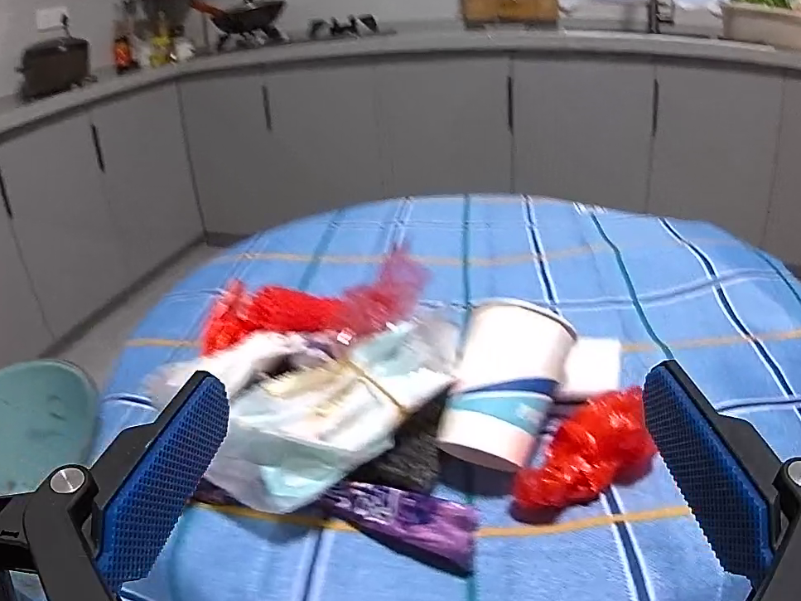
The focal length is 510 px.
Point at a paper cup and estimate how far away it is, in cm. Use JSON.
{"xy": [517, 346], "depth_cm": 27.7}
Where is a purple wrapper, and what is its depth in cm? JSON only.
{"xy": [434, 525], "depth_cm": 20.9}
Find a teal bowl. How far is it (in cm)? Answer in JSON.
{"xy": [24, 421], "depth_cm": 38.3}
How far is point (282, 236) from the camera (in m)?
0.586
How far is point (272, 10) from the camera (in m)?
1.815
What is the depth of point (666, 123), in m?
1.377
